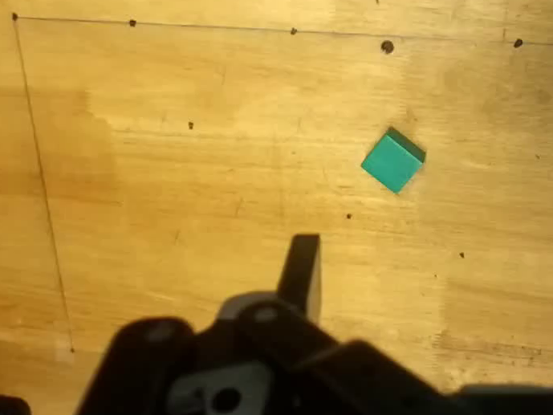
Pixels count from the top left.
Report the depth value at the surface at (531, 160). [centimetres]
approximately 39.8 cm
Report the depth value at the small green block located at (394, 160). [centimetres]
approximately 41.3 cm
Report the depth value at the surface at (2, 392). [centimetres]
approximately 65.4 cm
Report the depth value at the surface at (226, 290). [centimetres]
approximately 52.4 cm
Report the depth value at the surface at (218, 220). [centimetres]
approximately 50.0 cm
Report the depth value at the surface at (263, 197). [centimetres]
approximately 47.9 cm
